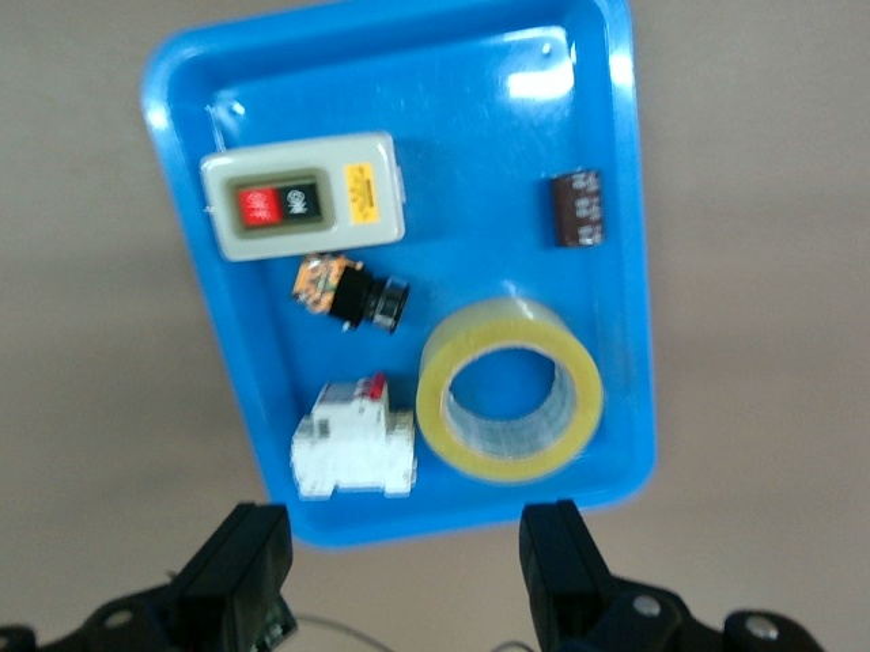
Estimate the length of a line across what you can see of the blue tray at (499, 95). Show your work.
Real size ≈ 26.3 cm
Edge pixels: (206, 296), (642, 227)
Size in pixels = √((642 − 206)² + (296 − 227)²) = 441 px
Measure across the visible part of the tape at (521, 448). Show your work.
Real size ≈ 11.3 cm
Edge pixels: (420, 379), (602, 402)
Size in pixels = √((602 − 420)² + (402 − 379)²) = 183 px
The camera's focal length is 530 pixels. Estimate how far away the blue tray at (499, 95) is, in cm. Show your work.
Depth = focal length × real size / size in pixels = 530 × 26.3 / 441 = 31.6 cm
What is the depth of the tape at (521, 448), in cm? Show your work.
Depth = focal length × real size / size in pixels = 530 × 11.3 / 183 = 32.7 cm
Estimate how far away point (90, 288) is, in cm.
34.2
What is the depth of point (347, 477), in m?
0.348
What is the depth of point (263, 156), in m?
0.268
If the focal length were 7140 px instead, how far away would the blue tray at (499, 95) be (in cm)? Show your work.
Depth = focal length × real size / size in pixels = 7140 × 26.3 / 441 = 425.8 cm
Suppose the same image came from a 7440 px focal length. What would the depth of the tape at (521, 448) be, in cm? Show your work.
Depth = focal length × real size / size in pixels = 7440 × 11.3 / 183 = 459.4 cm
